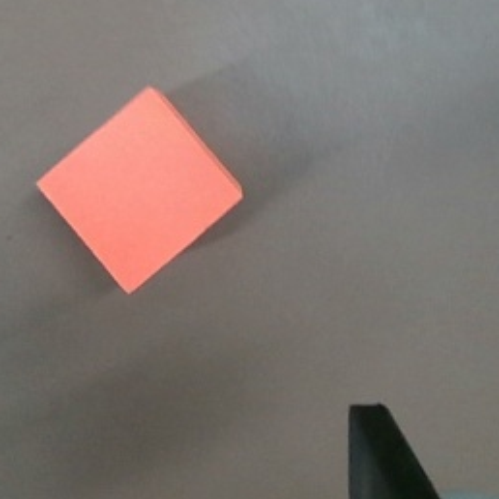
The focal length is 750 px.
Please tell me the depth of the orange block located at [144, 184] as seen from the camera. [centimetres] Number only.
29.9
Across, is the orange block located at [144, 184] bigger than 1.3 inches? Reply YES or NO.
YES.
